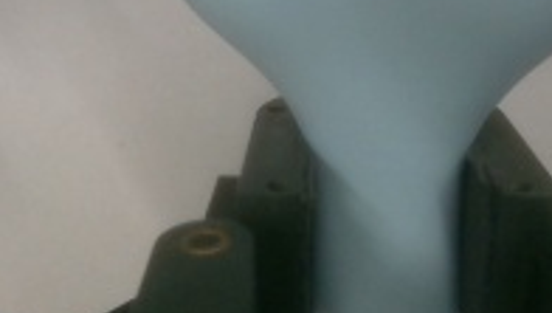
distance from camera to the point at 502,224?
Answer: Approximately 72 millimeters.
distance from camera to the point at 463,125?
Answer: Approximately 79 millimeters.
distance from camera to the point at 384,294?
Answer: Approximately 82 millimeters.
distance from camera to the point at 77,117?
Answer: Approximately 208 millimeters.
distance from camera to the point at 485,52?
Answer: Approximately 73 millimeters.
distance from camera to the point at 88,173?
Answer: Approximately 201 millimeters.
